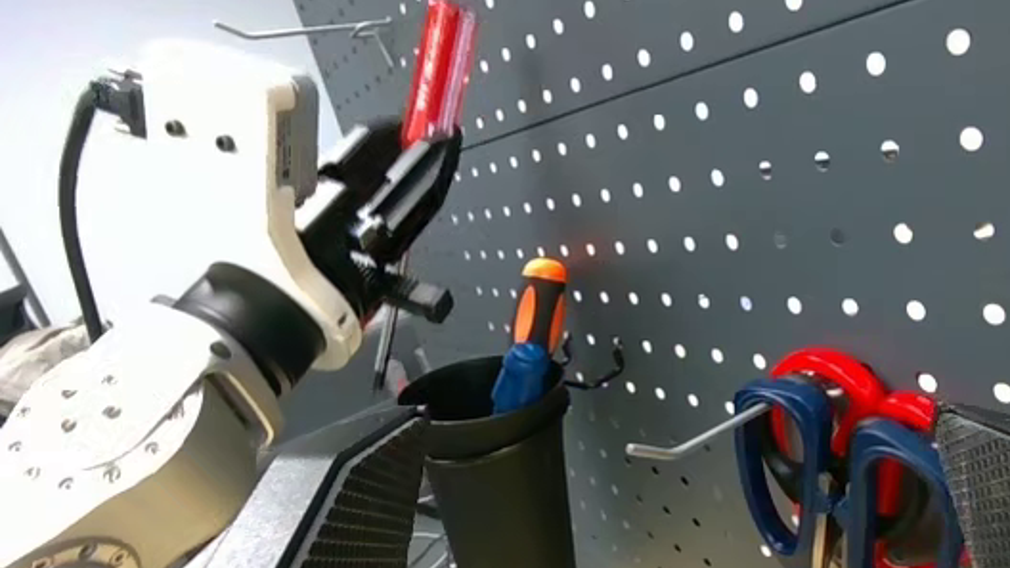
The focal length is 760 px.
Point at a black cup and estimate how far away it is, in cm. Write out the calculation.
Location: (494, 465)
Edges: (438, 508), (563, 465)
Span in the image = √((563 - 438)² + (508 - 465)²) = 132 px
Actual span ≈ 5.9 cm
Distance = focal length · actual span / span in the image = 760 · 5.9 / 132 = 34.0 cm
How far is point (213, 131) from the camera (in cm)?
21.7
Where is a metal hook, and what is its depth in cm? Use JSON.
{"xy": [746, 415], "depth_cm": 23.4}
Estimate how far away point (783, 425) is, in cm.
25.2
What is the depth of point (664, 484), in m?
0.381
